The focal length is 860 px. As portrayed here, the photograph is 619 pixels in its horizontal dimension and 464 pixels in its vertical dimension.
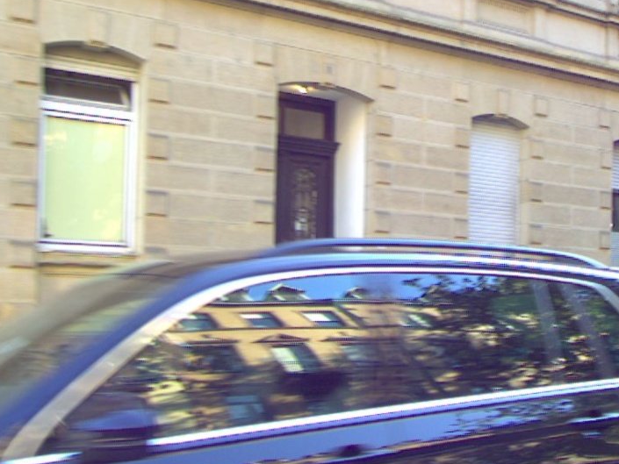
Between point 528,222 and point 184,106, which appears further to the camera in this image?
point 528,222

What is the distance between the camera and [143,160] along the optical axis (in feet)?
30.6

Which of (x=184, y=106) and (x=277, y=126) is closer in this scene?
(x=184, y=106)

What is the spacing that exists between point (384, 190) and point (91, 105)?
3.76 metres

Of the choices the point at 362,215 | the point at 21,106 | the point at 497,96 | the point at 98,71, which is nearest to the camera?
the point at 21,106

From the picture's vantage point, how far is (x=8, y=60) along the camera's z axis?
8.67 m

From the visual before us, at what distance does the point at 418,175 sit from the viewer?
1132 centimetres

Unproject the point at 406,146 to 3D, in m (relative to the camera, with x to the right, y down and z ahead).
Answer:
(1.26, -1.05, 11.24)

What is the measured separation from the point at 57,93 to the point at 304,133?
10.7ft

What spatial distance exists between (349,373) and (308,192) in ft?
30.1

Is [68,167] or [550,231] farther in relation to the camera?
[550,231]

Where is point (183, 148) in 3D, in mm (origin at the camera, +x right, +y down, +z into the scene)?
(-1399, -873, 9595)

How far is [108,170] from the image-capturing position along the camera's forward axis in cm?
944

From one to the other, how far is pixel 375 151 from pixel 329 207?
1129 mm

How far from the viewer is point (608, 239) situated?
1380 cm

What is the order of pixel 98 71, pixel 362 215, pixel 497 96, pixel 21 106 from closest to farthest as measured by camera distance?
pixel 21 106 → pixel 98 71 → pixel 362 215 → pixel 497 96

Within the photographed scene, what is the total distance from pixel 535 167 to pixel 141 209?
5.99 m

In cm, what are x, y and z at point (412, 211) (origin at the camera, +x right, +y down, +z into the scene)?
(133, -25, 1124)

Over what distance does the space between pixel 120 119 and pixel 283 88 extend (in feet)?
8.82

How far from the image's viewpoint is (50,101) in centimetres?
912

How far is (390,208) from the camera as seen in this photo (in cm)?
1105

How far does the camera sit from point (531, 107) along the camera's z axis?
12.4m

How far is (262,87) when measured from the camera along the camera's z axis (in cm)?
1015
